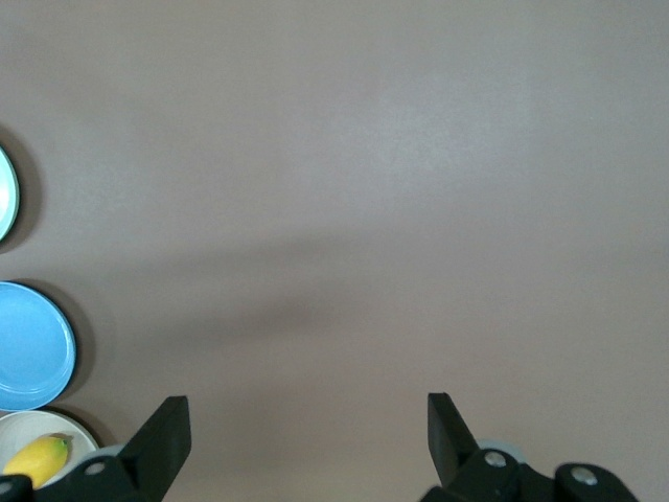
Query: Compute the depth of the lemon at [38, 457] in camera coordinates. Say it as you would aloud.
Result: fifty-six centimetres
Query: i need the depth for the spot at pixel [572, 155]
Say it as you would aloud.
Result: fifty-three centimetres
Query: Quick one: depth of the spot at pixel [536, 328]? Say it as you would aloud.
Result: fifty-six centimetres
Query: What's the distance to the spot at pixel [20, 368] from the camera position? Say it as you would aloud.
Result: sixty centimetres
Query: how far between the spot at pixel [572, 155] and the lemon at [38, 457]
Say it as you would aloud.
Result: eighty-four centimetres
